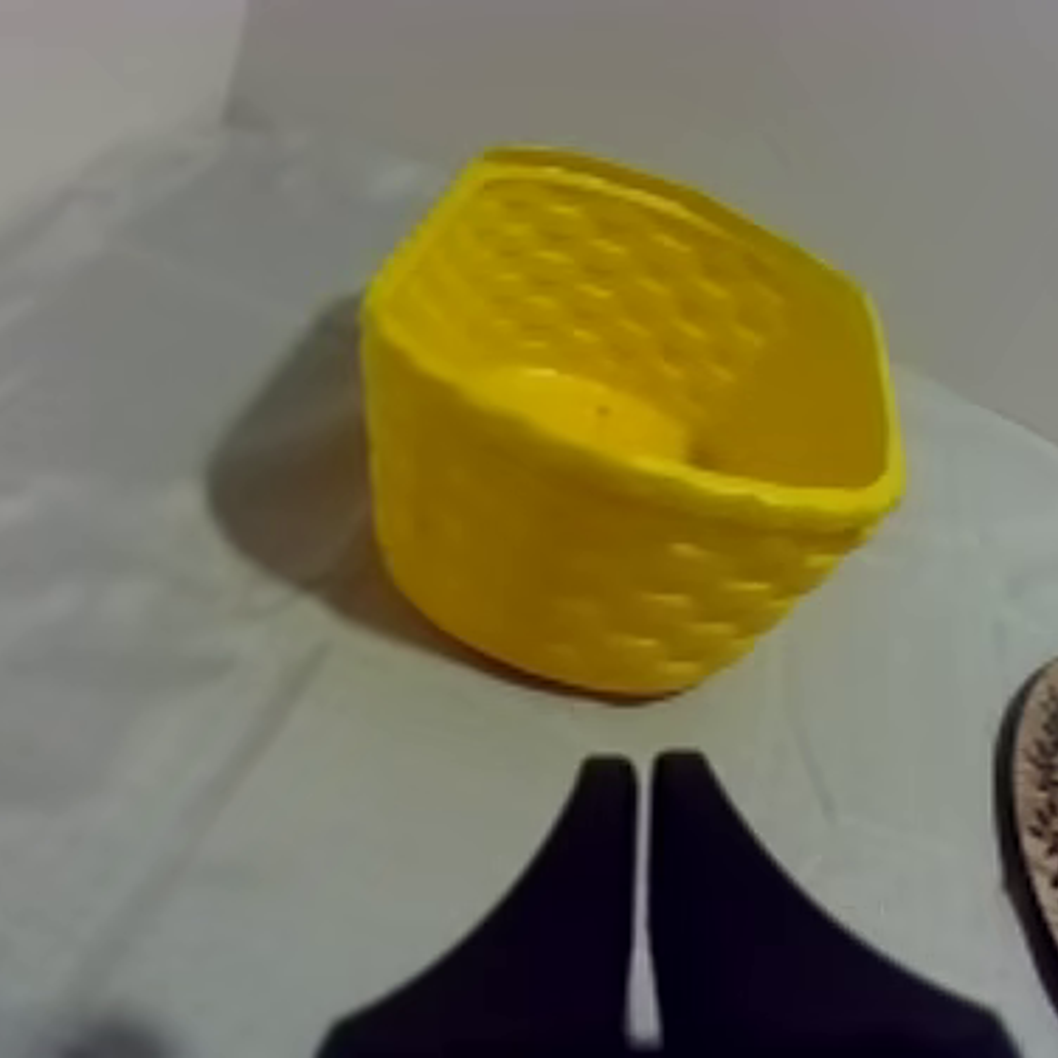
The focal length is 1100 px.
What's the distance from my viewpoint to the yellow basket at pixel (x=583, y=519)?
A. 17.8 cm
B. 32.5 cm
B
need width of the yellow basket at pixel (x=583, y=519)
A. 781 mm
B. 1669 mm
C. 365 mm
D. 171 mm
D
